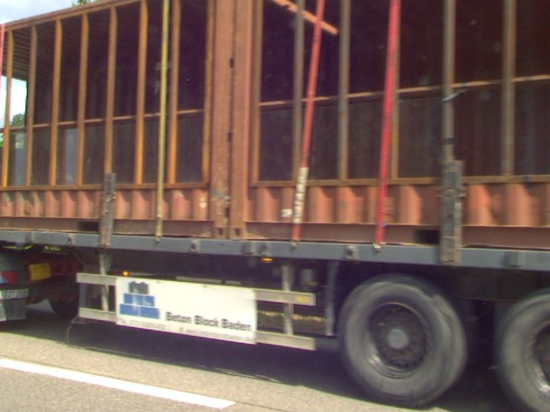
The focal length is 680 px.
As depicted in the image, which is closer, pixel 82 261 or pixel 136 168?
pixel 82 261

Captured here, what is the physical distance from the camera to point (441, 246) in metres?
5.53

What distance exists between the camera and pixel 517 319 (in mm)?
6785

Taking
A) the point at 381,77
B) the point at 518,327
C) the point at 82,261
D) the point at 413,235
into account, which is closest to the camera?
the point at 413,235

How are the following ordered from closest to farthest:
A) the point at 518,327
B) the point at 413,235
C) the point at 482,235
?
1. the point at 482,235
2. the point at 413,235
3. the point at 518,327

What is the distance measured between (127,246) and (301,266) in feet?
6.14

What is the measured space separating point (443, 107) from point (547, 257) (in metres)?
3.27

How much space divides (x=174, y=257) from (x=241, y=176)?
1.53 metres

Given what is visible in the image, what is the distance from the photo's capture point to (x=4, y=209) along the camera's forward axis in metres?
8.34

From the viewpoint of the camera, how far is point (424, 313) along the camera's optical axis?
18.7 ft

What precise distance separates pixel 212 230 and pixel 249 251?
53cm

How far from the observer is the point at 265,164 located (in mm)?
6358

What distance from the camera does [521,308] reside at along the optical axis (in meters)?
5.62

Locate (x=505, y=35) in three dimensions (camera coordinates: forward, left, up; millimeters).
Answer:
(7610, -2511, 1794)

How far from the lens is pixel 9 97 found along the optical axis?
829 centimetres

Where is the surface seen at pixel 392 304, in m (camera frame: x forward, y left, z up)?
(5.67, -0.95, -0.78)

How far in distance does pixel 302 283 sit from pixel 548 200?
216 centimetres

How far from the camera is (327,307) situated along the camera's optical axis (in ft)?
19.6

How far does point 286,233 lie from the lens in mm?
6203

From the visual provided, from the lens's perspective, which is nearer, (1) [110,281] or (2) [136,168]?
(1) [110,281]

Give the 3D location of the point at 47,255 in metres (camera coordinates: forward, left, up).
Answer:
(9.15, 3.13, -0.65)

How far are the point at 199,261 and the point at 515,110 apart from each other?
3746 mm
